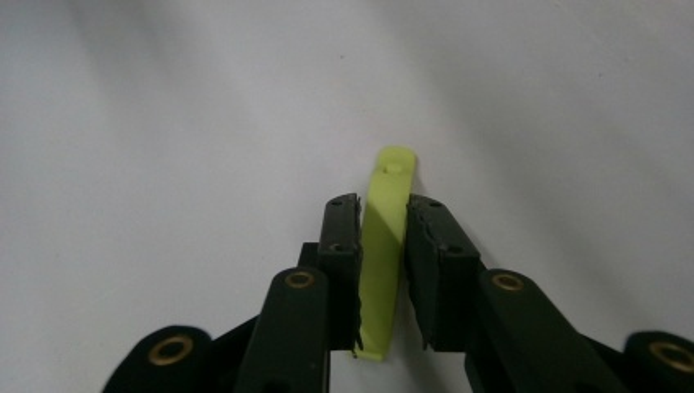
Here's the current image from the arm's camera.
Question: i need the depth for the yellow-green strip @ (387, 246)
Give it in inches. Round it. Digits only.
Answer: 4

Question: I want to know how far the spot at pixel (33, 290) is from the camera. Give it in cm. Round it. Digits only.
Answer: 12

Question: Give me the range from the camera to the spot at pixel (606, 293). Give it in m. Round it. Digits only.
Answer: 0.10

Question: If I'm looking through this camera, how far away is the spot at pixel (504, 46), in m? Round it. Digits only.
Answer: 0.13

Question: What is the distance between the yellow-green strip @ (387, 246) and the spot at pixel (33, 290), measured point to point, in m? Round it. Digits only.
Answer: 0.13

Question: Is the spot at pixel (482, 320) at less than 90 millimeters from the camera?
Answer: yes

